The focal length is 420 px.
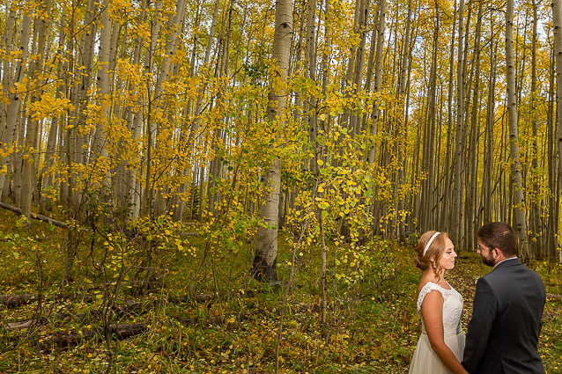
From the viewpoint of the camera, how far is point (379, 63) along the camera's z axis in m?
11.0

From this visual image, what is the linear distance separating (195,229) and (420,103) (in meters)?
15.7

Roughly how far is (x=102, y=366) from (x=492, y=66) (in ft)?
47.0

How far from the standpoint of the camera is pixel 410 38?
15.3m

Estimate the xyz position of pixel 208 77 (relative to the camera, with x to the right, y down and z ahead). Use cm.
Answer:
(-90, -149, 583)

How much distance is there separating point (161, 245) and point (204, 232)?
0.54m

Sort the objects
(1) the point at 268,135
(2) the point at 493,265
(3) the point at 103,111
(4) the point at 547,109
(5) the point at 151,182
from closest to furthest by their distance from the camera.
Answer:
(2) the point at 493,265 → (1) the point at 268,135 → (5) the point at 151,182 → (3) the point at 103,111 → (4) the point at 547,109

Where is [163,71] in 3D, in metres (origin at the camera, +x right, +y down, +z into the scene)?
(-2.69, -2.83, 10.64)

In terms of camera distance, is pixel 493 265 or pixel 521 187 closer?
pixel 493 265

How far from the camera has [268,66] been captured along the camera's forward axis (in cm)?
565

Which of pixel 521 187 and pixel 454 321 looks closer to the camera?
pixel 454 321

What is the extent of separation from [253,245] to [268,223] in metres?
0.71

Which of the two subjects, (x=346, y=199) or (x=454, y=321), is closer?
(x=454, y=321)

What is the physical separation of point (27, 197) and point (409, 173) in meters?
14.4

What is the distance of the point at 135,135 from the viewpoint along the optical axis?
9.76m

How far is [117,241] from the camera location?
18.0 ft

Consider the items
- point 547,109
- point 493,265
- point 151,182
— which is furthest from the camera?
point 547,109

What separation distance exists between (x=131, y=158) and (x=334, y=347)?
4043mm

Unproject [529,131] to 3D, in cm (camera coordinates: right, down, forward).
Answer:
(906, -202, 1368)

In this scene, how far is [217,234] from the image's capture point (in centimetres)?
513

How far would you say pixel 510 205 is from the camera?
16075 millimetres

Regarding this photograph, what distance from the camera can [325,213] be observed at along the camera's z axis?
4932mm

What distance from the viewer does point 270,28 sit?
19.3m
